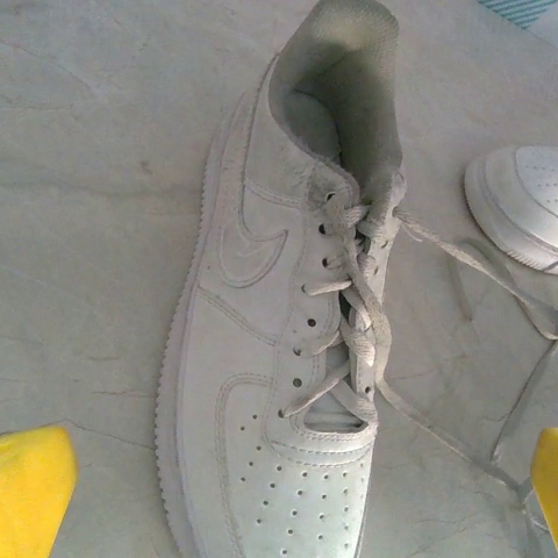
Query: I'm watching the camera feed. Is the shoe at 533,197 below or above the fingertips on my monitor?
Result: In the image, the shoe at 533,197 is above the fingertips.
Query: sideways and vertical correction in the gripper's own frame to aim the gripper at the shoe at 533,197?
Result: It's 18.7 cm to the right and 2.7 cm down.
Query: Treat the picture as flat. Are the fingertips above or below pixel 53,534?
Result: The fingertips appear above pixel 53,534 in the picture.
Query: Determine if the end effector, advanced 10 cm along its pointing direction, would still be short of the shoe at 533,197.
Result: Yes.
